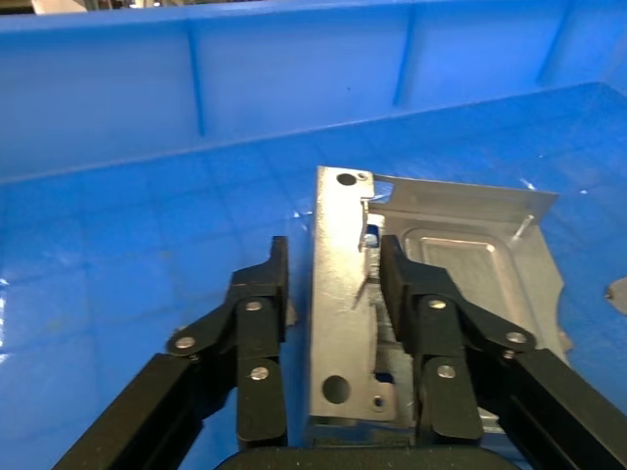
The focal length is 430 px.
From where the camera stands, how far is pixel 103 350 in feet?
0.638

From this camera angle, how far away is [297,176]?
29.5cm

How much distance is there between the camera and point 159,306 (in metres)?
0.213

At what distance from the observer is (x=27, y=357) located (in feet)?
0.619

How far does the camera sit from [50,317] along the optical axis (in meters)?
0.203

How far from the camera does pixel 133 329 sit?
0.203 meters

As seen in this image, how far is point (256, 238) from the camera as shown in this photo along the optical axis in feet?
0.825

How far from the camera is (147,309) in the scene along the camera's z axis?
211 millimetres
